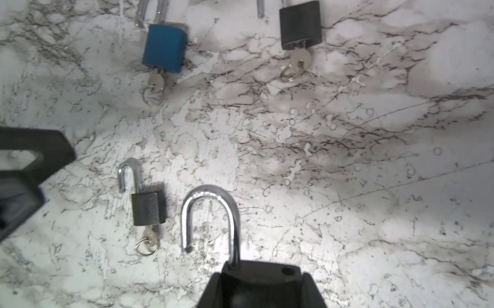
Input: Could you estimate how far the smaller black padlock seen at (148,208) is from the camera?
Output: About 0.211m.
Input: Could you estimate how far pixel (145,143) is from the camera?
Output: About 0.229m.
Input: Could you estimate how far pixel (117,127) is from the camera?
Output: About 0.240m.
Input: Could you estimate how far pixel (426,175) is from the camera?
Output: About 0.152m.
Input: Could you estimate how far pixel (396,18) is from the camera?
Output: About 0.162m.
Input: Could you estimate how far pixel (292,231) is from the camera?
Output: About 0.181m.
